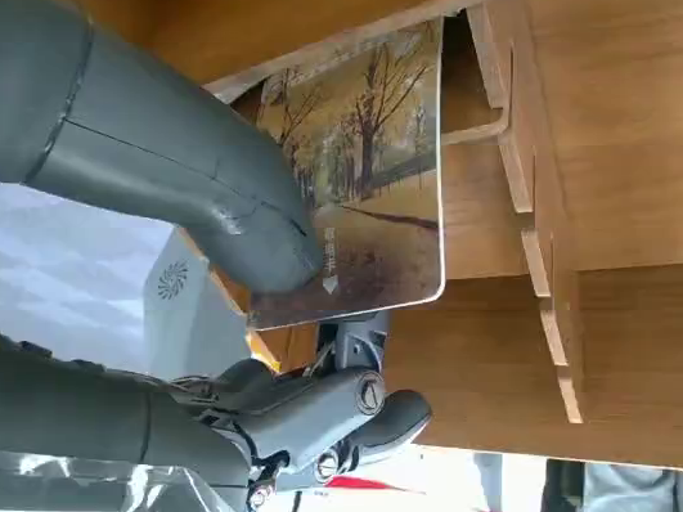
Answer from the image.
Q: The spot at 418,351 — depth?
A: Around 22.9 cm.
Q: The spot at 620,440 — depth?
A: Around 17.7 cm.
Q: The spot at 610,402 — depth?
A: Around 18.5 cm.
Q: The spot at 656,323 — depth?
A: Around 19.4 cm.
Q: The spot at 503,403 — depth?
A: Around 20.1 cm.
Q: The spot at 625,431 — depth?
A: Around 17.8 cm.
